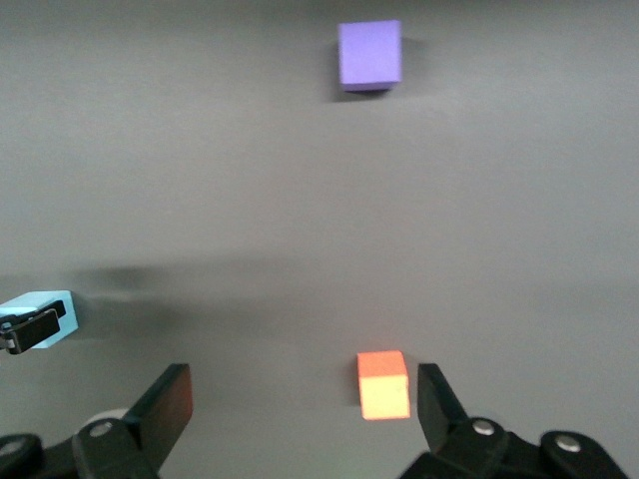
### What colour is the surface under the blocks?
The surface is grey.

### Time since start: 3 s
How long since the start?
It has been 3 seconds since the start.

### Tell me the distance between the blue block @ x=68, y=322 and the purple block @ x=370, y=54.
approx. 52.7 cm

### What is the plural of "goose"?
The plural of "goose" is "geese".

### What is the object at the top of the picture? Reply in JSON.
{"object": "purple block"}

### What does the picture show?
It shows a few coloured blocks spread over a plain surface, with black gripper parts at the lower edge.

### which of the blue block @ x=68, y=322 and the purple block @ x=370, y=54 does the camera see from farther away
the blue block

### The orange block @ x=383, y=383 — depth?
approx. 49.7 cm

